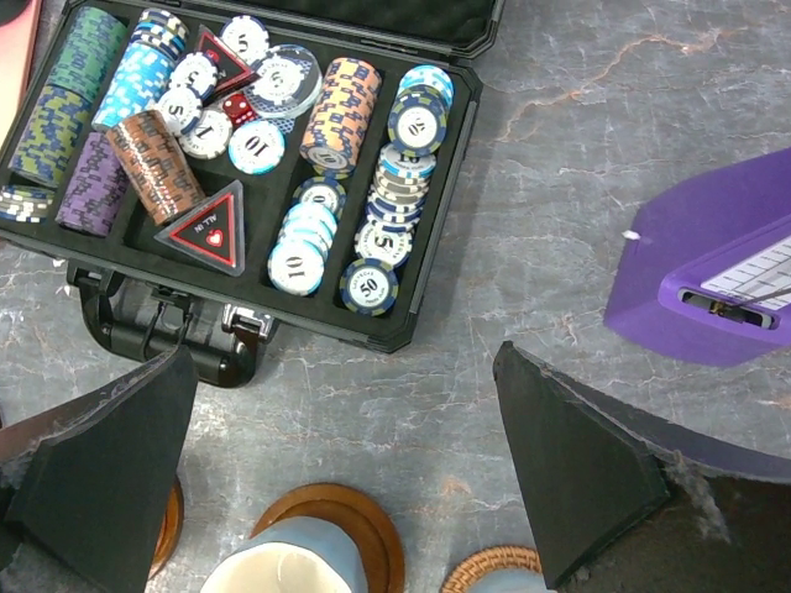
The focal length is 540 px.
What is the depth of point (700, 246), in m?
0.296
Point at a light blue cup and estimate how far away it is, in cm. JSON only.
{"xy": [303, 536], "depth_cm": 27.9}
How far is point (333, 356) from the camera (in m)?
0.395
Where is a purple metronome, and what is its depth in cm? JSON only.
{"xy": [750, 250], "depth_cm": 26.7}
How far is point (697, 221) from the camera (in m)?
0.308
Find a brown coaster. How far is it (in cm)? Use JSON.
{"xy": [331, 503], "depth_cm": 36.6}
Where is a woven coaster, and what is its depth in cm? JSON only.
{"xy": [503, 556], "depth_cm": 35.3}
